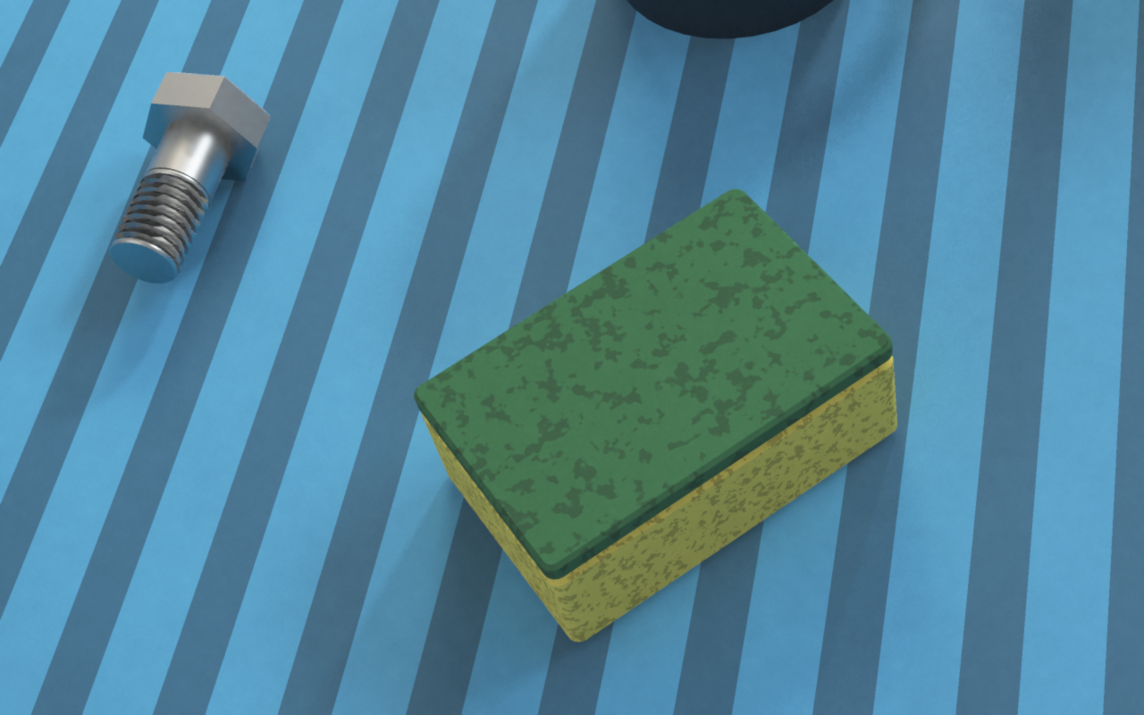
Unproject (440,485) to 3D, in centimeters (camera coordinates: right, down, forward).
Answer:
(-3.3, 3.2, 46.7)

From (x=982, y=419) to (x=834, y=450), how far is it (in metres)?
0.04

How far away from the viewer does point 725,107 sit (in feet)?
1.71

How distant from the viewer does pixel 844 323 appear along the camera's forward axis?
0.43 meters

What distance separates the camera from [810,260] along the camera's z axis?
1.443 ft

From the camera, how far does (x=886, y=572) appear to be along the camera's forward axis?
432 millimetres

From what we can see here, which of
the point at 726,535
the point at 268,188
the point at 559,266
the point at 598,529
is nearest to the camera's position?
the point at 598,529

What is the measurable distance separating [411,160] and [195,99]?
62 mm

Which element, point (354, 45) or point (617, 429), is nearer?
point (617, 429)

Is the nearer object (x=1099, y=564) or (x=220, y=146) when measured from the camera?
(x=1099, y=564)

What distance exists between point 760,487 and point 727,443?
0.072ft

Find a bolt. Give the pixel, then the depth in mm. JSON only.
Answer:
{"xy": [186, 169], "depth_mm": 512}

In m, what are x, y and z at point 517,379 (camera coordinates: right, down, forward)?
(-0.013, 0.005, 0.435)

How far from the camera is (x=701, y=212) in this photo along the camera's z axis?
1.489ft

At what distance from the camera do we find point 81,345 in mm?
514

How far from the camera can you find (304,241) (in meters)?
0.52

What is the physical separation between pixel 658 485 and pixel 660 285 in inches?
2.16

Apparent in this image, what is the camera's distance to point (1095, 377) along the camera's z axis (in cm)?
45.2
